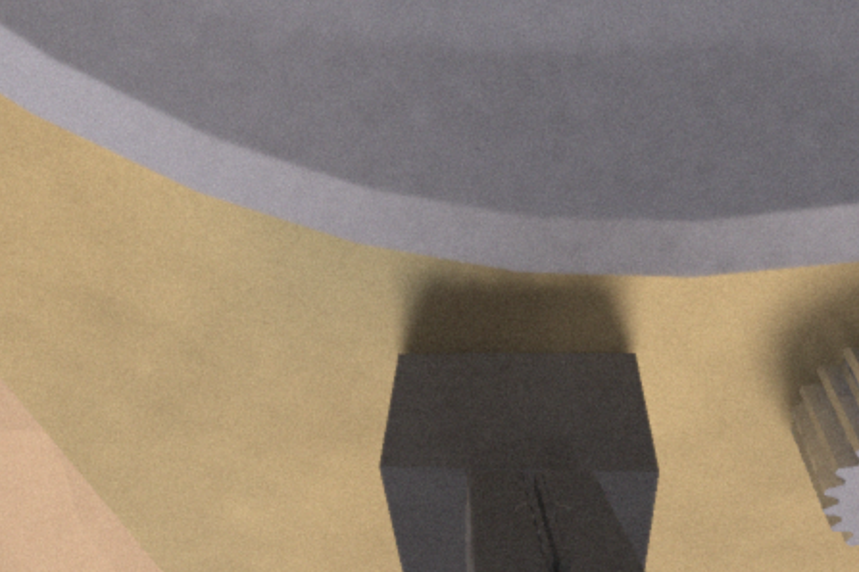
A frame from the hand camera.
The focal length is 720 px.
As far as I can tell, the block near 510,430 is 13.2 centimeters from the camera.
The gap from the gripper tips to the spot at 164,505 is around 12.9 centimeters.
Straight-line range from the fingertips to the spot at 66,540: 17.1 centimeters.
